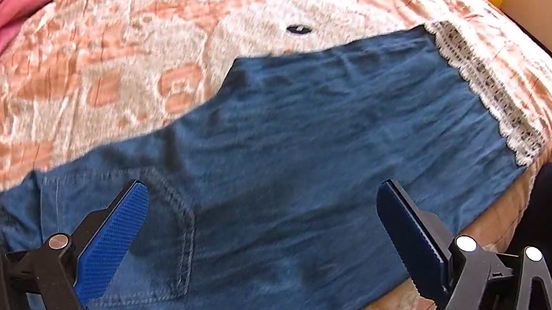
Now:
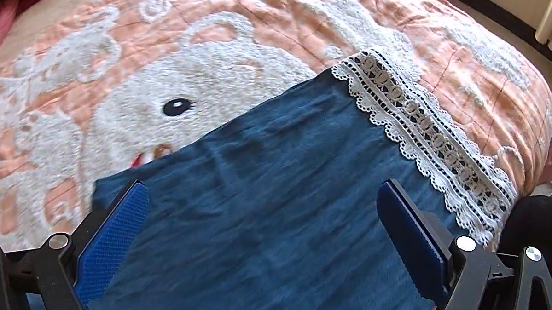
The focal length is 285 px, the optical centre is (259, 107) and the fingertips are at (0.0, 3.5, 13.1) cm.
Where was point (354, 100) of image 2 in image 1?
[438, 49]
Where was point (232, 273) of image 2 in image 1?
[359, 136]
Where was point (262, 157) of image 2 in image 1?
[379, 65]
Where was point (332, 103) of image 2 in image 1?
[425, 44]
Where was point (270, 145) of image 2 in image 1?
[384, 58]
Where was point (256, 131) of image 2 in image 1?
[373, 48]
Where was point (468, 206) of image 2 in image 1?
[515, 137]
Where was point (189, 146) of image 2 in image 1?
[318, 51]
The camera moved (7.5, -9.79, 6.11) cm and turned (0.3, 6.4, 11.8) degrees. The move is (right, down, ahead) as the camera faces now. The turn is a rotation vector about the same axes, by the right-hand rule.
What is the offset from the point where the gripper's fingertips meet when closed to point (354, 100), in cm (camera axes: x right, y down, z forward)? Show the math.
In image 1: (438, 49)
Lens distortion: too large to triangulate
Depth: about 23.5 cm
Right of the camera: about 8.1 cm
Down from the camera: about -0.5 cm
From the fingertips = (right, down, depth) - fingertips = (8.1, -0.5, 23.5) - (0.0, 3.5, 13.1) = (8.1, -4.0, 10.4) cm
Between the fingers? no
